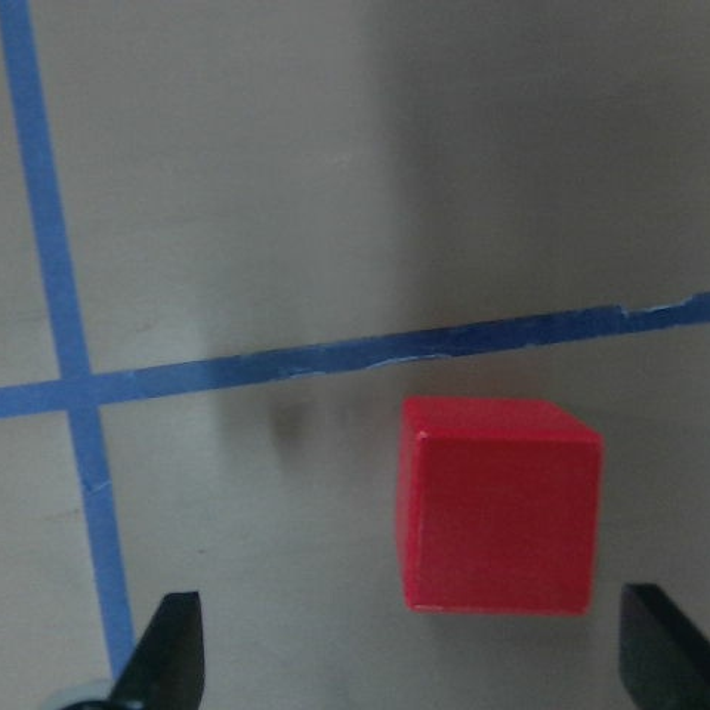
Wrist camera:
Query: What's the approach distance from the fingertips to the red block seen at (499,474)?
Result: around 0.016 meters
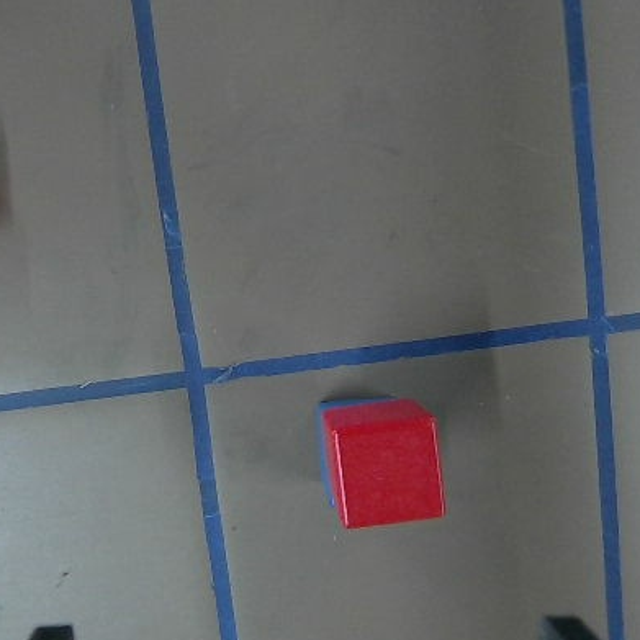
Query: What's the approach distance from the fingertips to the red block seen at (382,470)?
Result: around 0.199 meters
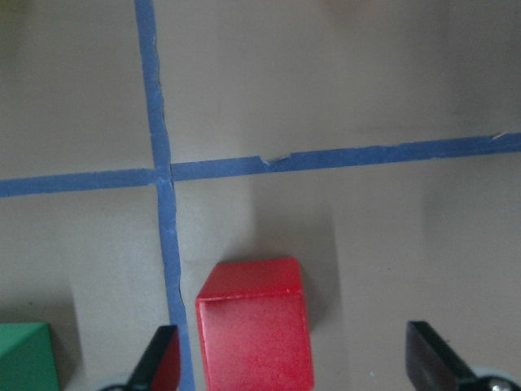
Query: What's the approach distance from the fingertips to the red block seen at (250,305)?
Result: around 0.009 meters
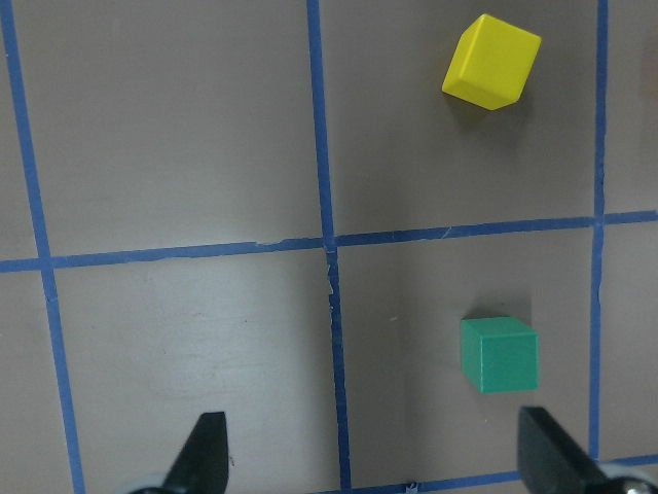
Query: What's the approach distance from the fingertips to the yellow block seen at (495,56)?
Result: around 0.213 meters
